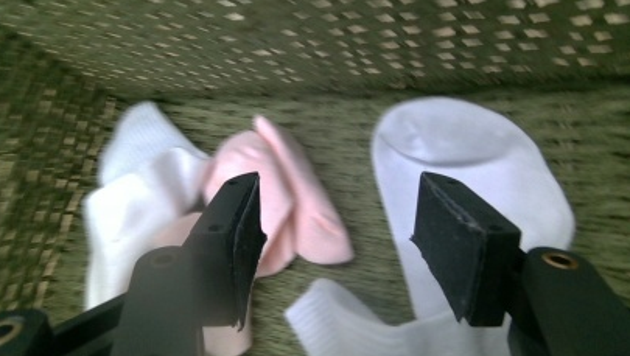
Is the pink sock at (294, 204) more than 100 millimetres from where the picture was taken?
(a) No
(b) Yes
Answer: (b)
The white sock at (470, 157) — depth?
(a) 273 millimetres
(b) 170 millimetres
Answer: (b)
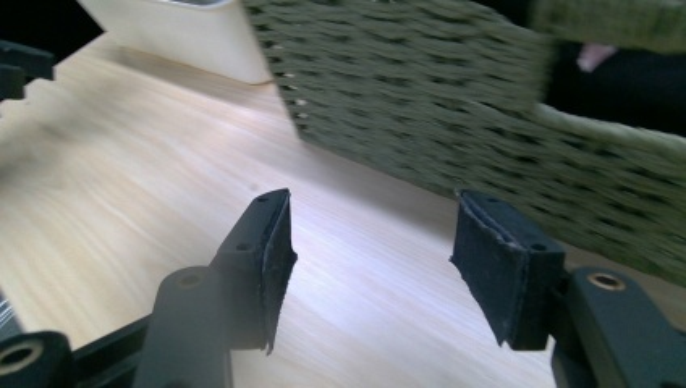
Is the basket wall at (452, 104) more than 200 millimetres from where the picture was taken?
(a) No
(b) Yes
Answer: (a)
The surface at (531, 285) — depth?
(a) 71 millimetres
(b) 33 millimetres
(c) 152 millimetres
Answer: (a)
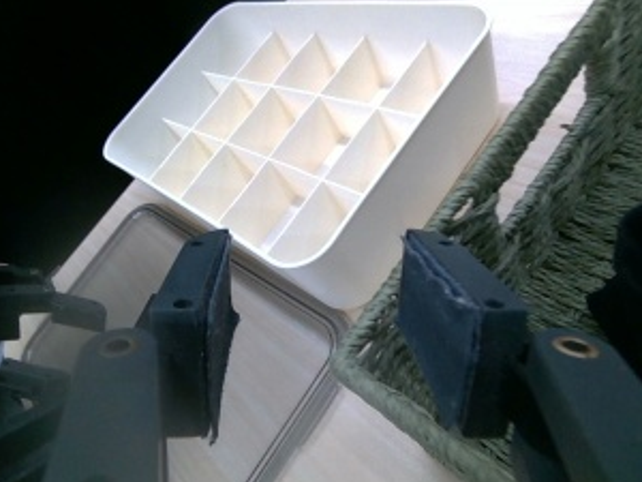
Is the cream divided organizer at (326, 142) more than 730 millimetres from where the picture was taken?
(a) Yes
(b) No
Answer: (b)
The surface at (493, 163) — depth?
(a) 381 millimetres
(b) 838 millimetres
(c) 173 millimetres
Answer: (c)
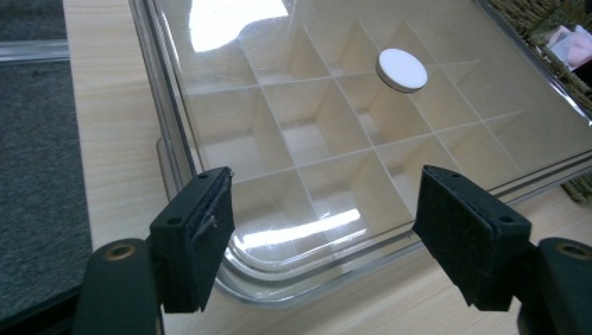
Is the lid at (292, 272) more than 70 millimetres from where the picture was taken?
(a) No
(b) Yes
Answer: (b)
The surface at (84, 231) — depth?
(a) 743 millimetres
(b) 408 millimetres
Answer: (a)
